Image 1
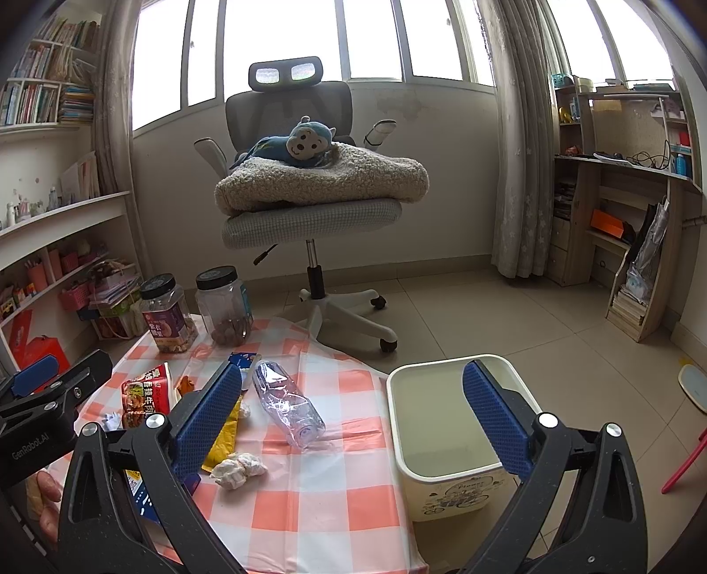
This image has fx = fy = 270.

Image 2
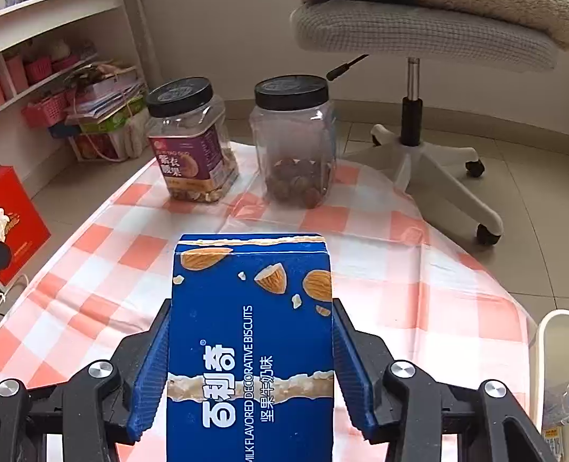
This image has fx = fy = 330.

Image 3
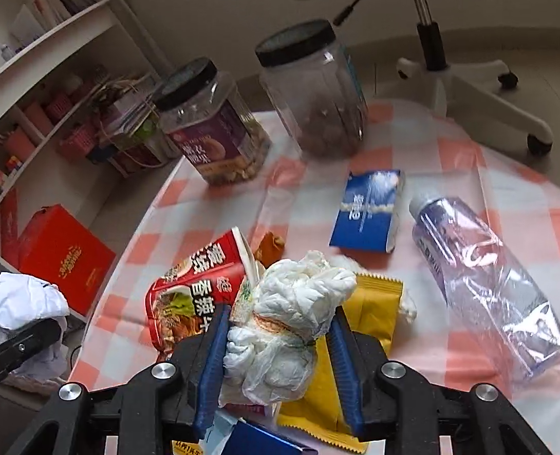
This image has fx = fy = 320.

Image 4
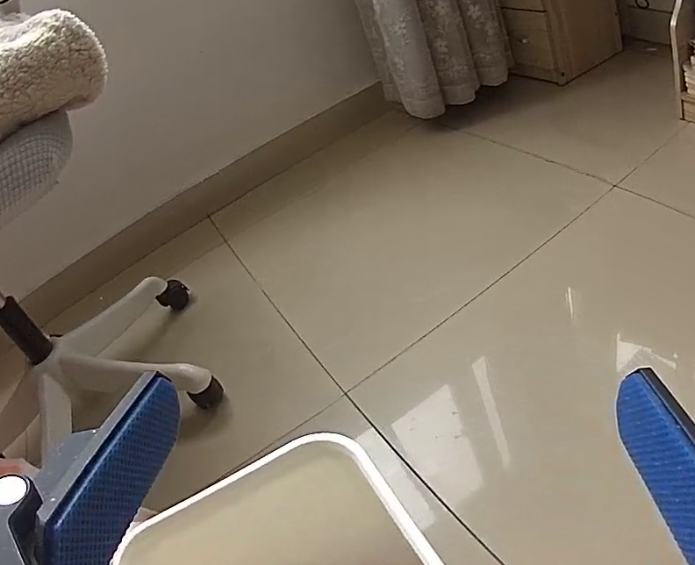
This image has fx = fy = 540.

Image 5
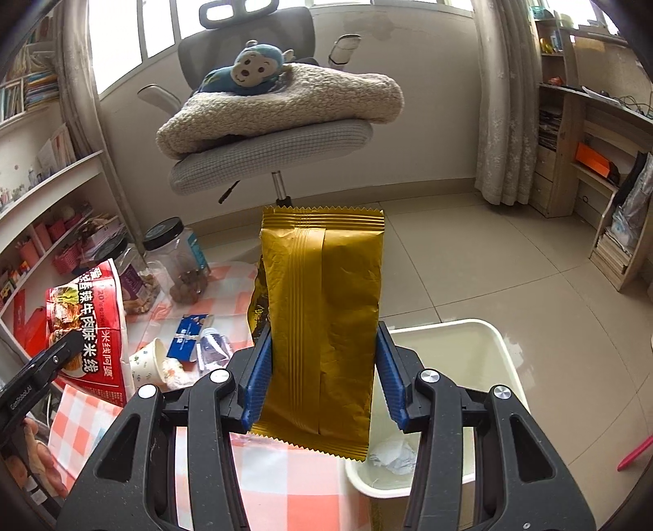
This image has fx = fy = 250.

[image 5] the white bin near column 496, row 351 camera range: 28.0 cm.
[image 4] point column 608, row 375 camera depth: 62.4 cm.
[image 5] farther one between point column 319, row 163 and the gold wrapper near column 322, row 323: Point column 319, row 163.
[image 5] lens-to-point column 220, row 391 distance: 6.8 cm.
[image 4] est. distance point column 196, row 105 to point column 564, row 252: 91.3 cm.
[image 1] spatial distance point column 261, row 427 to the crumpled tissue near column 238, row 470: 10.2 cm.
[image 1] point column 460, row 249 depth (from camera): 146.0 cm.
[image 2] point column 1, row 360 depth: 27.7 cm.
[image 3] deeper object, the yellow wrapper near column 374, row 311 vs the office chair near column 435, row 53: The office chair.
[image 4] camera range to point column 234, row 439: 77.0 cm.
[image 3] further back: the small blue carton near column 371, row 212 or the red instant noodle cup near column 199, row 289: The small blue carton.
